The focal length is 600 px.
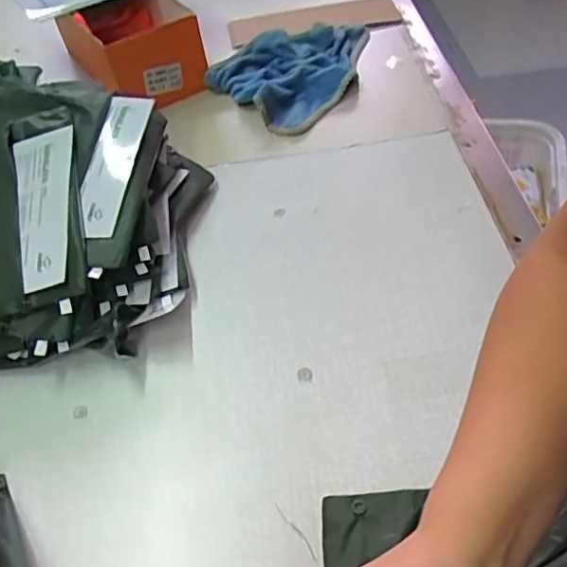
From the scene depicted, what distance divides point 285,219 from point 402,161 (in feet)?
0.65

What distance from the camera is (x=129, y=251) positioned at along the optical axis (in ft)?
2.16

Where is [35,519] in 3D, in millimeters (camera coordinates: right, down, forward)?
(-212, 202, 526)

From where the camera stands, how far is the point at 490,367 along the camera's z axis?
0.35m

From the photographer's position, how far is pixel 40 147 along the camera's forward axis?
702 millimetres

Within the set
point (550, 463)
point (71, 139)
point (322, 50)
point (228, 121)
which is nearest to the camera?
point (550, 463)

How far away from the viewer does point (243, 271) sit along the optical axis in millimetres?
695

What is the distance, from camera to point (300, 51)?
103.6cm

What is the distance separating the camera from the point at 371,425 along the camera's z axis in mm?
548

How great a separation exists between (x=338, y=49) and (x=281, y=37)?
10.3cm

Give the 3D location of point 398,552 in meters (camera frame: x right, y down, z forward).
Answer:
(0.056, 0.131, 0.292)

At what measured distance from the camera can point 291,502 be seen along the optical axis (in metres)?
0.50

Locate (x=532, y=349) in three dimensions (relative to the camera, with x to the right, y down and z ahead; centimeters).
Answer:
(14.0, 3.7, 33.3)

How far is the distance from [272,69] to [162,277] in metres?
0.50

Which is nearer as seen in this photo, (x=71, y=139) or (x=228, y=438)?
(x=228, y=438)

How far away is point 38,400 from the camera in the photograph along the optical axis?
60.1 cm

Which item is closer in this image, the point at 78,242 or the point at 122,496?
the point at 122,496

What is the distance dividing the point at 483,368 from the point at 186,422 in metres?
0.31

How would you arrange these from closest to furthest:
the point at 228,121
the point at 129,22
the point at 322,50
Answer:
1. the point at 228,121
2. the point at 322,50
3. the point at 129,22

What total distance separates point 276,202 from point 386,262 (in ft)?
0.58

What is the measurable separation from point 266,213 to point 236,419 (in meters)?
0.29

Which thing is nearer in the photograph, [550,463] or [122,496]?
[550,463]

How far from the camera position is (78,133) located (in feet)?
2.34
